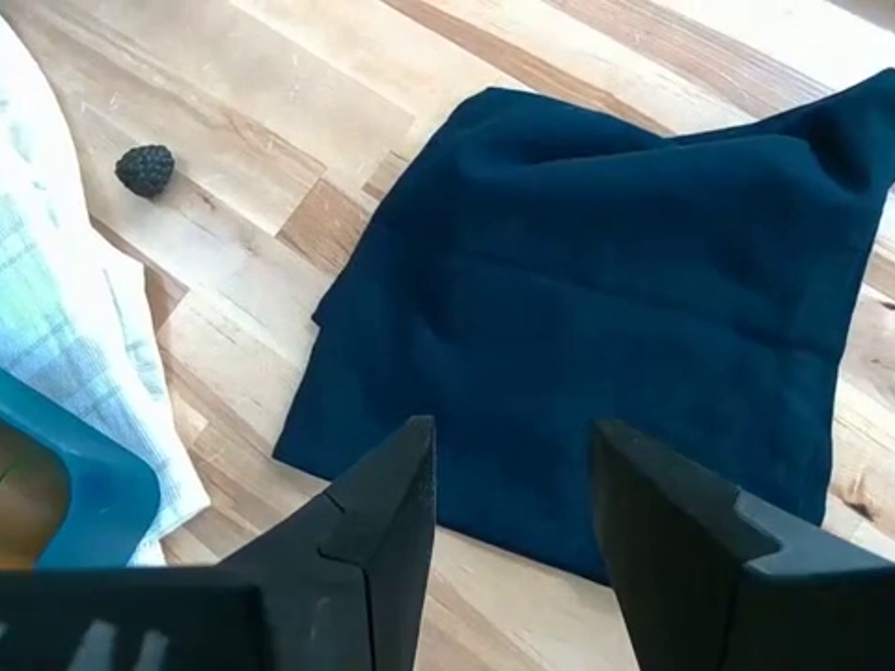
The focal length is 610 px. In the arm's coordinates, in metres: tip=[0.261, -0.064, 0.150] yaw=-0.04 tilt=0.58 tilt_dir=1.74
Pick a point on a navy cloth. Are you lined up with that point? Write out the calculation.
Navy cloth: at (605, 271)
Going straight down, the gripper lands at: (534, 456)
Offset right in the image: about 0.032 m
Offset up in the image: about 0.078 m
Image right, in the arm's axes = (cos(yaw), sin(yaw)) = (cos(-0.04), sin(-0.04)) = (0.999, -0.040)
Image up, in the arm's axes = (-sin(yaw), cos(yaw)) = (0.040, 0.999)
Move = offset right * image right + offset up * image up = 0.032 * (0.999, -0.040) + 0.078 * (0.040, 0.999) = (0.035, 0.077) m
Goal = tip + move = (0.261, -0.064) + (0.035, 0.077) = (0.296, 0.013) m
Length of the move = sqrt(0.035^2 + 0.077^2) = 0.085 m
Lined up (within 0.02 m)? 0.085 >= 0.02, so no
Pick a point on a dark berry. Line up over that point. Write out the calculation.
Dark berry: at (144, 166)
Going straight down, the gripper lands at: (534, 456)
Offset right in the image: about -0.187 m
Offset up in the image: about 0.137 m
Image right, in the arm's axes = (cos(yaw), sin(yaw)) = (cos(-0.04), sin(-0.04)) = (0.999, -0.040)
Image up, in the arm's axes = (-sin(yaw), cos(yaw)) = (0.040, 0.999)
Move = offset right * image right + offset up * image up = -0.187 * (0.999, -0.040) + 0.137 * (0.040, 0.999) = (-0.181, 0.144) m
Goal = tip + move = (0.261, -0.064) + (-0.181, 0.144) = (0.080, 0.080) m
Length of the move = sqrt((-0.181)^2 + 0.144^2) = 0.231 m
Already lined up (within 0.02 m)? 0.231 >= 0.02, so no
